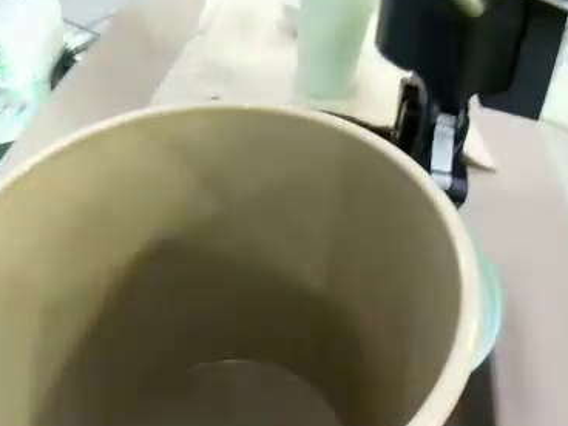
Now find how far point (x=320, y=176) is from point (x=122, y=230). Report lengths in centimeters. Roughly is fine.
Somewhere around 5 centimeters.
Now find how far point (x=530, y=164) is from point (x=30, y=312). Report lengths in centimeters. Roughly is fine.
Somewhere around 62 centimeters.
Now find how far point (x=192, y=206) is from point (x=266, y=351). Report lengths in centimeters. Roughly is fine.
Somewhere around 6 centimeters.
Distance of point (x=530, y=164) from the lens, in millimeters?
Point (x=530, y=164) sits about 613 millimeters away.
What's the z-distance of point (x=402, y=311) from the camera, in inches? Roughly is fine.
It's 4 inches away.
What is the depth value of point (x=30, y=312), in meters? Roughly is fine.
Approximately 0.11 meters.
